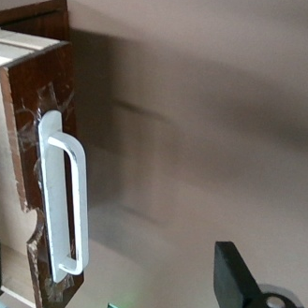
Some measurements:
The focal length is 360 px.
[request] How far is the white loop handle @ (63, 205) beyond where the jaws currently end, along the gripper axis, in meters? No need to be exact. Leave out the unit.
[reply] 0.19
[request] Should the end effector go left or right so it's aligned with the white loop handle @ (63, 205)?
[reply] left
